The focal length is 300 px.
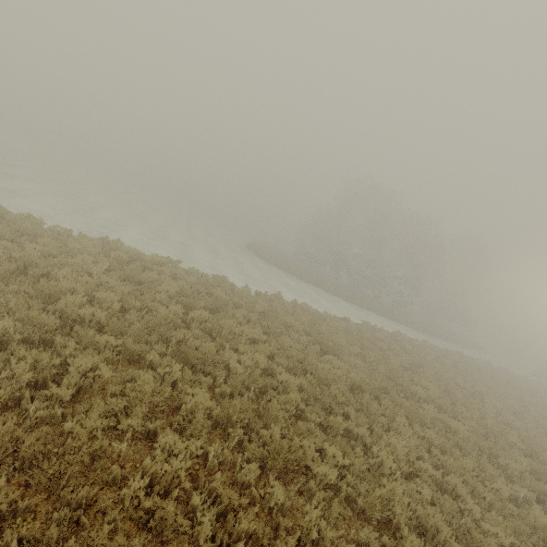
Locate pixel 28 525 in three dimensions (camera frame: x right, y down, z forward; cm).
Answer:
(-269, 277, 326)

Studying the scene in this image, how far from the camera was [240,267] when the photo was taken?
85.4 ft

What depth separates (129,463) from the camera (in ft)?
14.5

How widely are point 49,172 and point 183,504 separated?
3429cm

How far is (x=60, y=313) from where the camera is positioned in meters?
6.54

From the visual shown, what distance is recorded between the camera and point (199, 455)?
16.6ft

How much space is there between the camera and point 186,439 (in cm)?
483

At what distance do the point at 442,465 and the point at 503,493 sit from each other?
1376 mm

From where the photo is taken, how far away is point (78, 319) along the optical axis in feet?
22.7

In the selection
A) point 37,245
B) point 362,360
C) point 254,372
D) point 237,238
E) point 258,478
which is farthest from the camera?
point 237,238

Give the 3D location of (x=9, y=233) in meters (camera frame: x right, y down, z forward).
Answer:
(-8.09, -1.22, 9.37)

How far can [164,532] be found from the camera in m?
3.57

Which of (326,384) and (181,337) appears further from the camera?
(326,384)

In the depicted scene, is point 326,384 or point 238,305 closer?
point 326,384

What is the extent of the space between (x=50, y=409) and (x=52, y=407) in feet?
1.05

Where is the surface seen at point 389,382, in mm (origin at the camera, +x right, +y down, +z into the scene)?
(4658, 4361, 11594)

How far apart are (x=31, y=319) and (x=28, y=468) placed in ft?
9.80

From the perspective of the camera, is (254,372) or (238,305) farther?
(238,305)

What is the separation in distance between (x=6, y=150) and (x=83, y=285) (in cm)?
3198

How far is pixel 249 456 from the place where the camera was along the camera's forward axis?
5182mm

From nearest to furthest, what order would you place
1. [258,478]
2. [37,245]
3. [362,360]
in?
[258,478], [37,245], [362,360]
